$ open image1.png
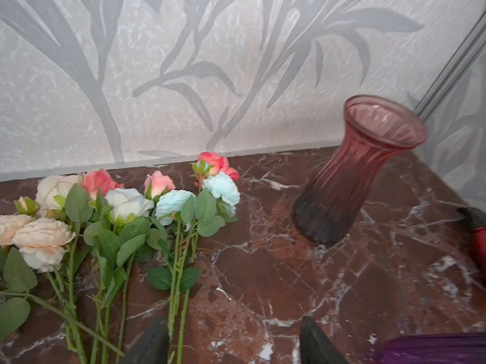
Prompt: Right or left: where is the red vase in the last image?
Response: right

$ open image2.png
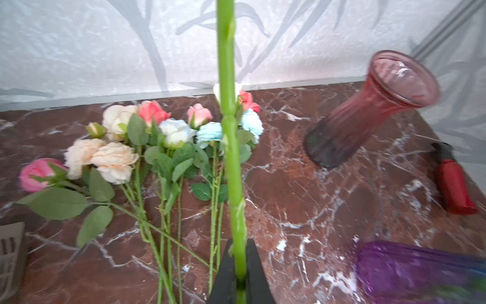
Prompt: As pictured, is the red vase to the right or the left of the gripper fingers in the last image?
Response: right

